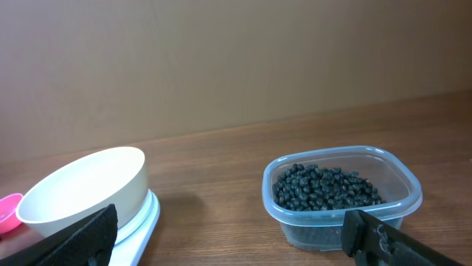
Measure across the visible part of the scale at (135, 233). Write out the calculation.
Actual size: about 3.7 cm
Edges: (124, 225), (149, 236)
Size in the image = sqrt((149 - 124)^2 + (236 - 225)^2) = 27 px
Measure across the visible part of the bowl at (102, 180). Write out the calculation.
Actual size: about 16.5 cm
Edges: (22, 199), (147, 184)
Size in the image = sqrt((147 - 22)^2 + (199 - 184)^2) = 126 px
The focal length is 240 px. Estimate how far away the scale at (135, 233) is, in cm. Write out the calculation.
Distance from the camera = focal length * actual size / size in the image = 240 * 3.7 / 27 = 32.9 cm
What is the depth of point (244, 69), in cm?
57.7
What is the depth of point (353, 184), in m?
0.29
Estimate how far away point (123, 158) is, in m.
0.40
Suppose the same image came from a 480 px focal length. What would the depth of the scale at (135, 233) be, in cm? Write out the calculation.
Distance from the camera = focal length * actual size / size in the image = 480 * 3.7 / 27 = 65.8 cm
